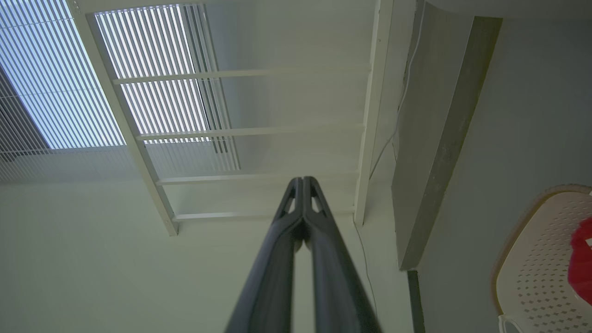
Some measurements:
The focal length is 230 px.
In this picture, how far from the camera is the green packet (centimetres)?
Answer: I don't see a green packet.
Looking at this photo, what's the depth of the basket (centimetres)?
Answer: about 36.7 cm
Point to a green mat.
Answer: I don't see any green mat in this image.
